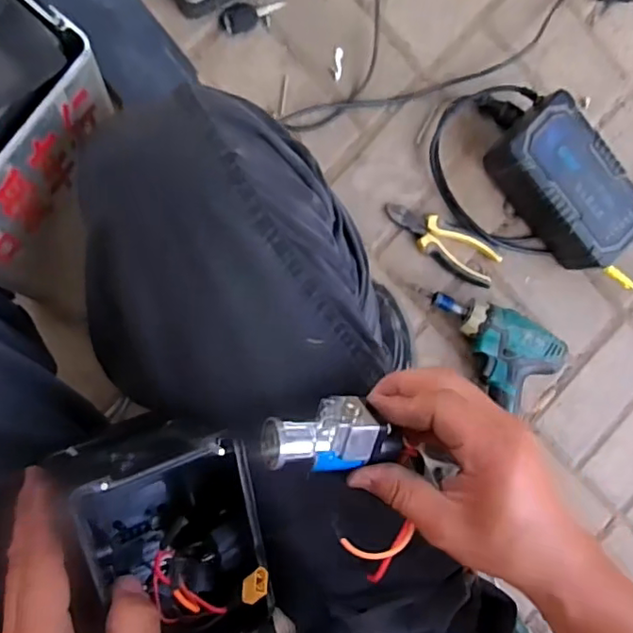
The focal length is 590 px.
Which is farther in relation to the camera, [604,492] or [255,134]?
[604,492]

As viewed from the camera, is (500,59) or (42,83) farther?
(500,59)

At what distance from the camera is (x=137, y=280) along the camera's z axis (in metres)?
0.306

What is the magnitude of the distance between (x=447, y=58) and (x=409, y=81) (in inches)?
2.17

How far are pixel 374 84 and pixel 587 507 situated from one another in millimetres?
610

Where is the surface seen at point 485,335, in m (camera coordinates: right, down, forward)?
(0.206, 0.028, 0.722)

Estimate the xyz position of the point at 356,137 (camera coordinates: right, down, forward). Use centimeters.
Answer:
(4.7, -20.4, 74.4)

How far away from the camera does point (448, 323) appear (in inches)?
29.56

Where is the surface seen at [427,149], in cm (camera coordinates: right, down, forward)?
(13.3, -19.1, 75.0)

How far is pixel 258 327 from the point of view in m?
0.301

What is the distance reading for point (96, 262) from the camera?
31.9 centimetres

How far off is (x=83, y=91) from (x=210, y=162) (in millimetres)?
89

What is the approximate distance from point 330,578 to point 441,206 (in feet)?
1.750

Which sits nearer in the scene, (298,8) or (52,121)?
(52,121)

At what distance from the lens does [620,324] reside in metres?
0.800

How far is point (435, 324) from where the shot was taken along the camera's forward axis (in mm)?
758

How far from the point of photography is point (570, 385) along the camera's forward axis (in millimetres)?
776

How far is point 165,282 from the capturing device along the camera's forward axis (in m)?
0.302

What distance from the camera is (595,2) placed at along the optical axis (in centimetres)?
80.2

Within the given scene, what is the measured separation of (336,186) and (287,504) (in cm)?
48.1

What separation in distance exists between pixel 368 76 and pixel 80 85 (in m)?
0.489
